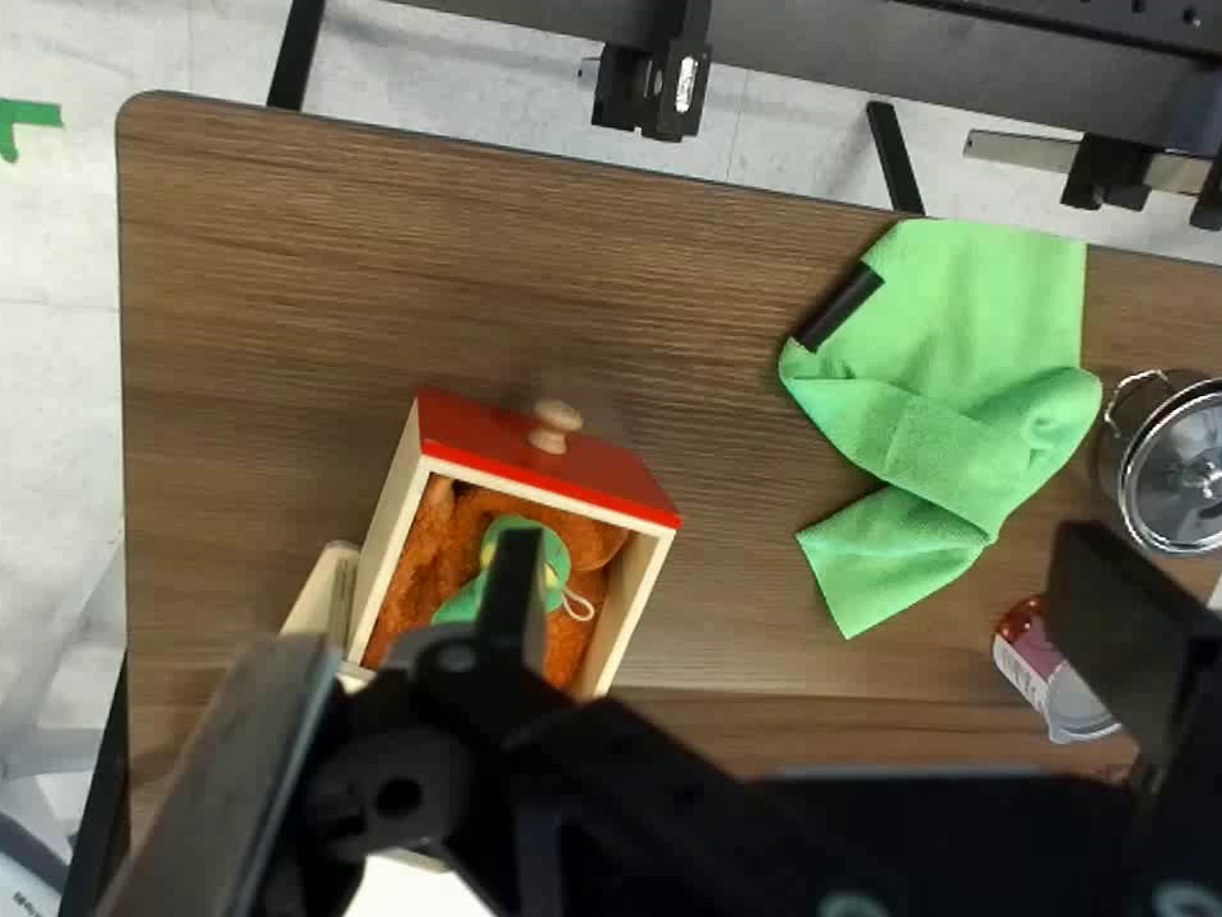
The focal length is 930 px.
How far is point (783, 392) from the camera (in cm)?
48.0
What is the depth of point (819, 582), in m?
0.53
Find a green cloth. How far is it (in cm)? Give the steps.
Pixel: (936, 371)
Endpoints: (922, 217), (959, 576)
Span in pixels = sqrt((959 - 922)^2 + (576 - 217)^2) = 361 px
Physical span: about 19.6 cm
Distance from the camera = focal length * physical span / span in pixels = 930 * 19.6 / 361 = 50.5 cm
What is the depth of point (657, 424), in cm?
47.5
